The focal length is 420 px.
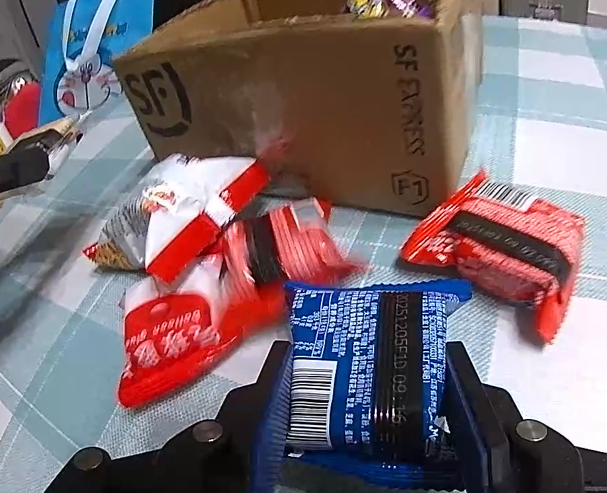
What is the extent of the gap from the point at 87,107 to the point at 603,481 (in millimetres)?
798

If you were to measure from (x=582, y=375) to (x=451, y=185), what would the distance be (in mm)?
113

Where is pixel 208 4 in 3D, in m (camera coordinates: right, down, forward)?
(-0.088, -0.205, 0.305)

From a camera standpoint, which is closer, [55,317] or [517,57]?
[55,317]

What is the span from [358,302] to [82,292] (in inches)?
8.66

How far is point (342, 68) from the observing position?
6.84 inches

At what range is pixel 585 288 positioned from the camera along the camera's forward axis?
16.6 cm

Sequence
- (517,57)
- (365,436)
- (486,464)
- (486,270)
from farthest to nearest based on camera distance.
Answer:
(517,57)
(486,270)
(365,436)
(486,464)

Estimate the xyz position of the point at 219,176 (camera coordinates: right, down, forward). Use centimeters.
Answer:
(-4.8, -3.9, 22.6)

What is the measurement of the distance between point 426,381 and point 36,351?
257 mm

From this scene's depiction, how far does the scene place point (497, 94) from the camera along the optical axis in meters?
0.306

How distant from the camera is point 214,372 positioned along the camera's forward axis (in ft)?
0.614

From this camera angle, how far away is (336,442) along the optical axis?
0.313 ft

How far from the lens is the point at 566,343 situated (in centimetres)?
15.1

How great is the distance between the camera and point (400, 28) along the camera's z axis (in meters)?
0.146

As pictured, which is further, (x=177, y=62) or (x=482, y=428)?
(x=177, y=62)

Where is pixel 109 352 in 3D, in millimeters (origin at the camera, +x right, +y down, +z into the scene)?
(-114, 59, 215)

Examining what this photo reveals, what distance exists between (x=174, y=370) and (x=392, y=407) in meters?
0.116

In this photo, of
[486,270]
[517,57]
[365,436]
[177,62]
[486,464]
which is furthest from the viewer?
[517,57]

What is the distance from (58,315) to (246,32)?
218mm

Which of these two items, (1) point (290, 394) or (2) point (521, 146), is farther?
(2) point (521, 146)

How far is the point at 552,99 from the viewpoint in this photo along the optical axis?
28.6 centimetres

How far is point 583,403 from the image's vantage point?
0.427 feet
